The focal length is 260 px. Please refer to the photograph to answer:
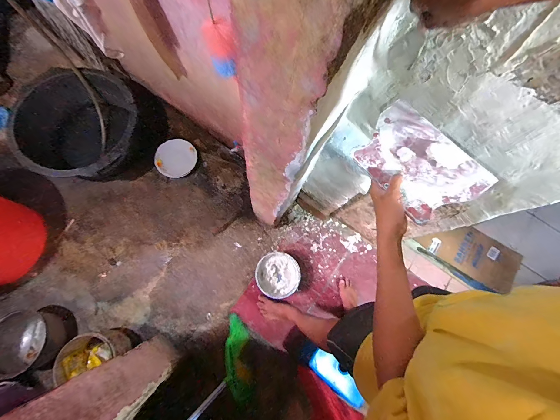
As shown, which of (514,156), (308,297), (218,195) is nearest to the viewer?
(514,156)

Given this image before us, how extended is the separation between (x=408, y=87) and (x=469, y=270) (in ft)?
4.704

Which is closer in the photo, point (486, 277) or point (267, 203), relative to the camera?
point (267, 203)

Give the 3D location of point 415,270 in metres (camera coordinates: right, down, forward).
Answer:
(0.707, 0.314, 1.373)

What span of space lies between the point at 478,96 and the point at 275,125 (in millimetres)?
342

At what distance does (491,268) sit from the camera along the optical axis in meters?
1.521

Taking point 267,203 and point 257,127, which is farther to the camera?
point 267,203

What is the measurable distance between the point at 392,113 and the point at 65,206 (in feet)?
5.230

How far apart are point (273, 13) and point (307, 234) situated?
1.127 meters

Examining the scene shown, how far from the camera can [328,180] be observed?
3.001 ft

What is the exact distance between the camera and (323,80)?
11.85 inches

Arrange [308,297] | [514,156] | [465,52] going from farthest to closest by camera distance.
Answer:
1. [308,297]
2. [514,156]
3. [465,52]

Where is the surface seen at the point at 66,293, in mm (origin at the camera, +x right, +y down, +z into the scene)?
(-984, 384, 1212)

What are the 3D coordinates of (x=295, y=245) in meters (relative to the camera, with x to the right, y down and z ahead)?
(0.075, 0.179, 1.316)

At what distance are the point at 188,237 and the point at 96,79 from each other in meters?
0.975

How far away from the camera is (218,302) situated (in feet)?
4.078

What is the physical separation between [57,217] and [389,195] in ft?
5.112

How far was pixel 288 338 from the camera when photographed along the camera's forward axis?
1165mm

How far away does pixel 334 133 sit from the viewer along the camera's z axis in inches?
27.29

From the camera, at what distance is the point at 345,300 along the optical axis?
49.38 inches

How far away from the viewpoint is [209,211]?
4.621 ft

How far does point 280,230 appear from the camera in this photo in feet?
4.330

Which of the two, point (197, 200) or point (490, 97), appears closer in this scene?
point (490, 97)
